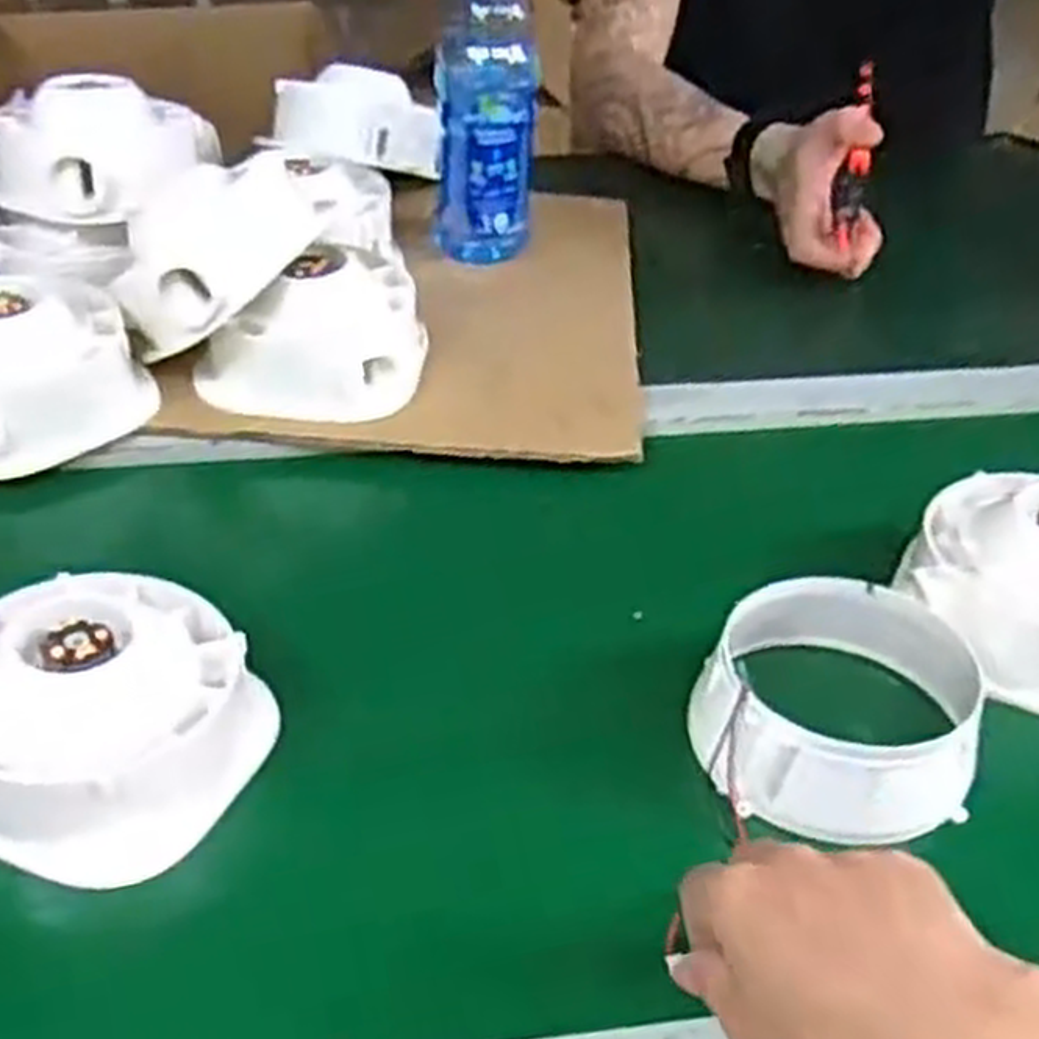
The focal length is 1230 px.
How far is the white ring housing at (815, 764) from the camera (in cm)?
54.0
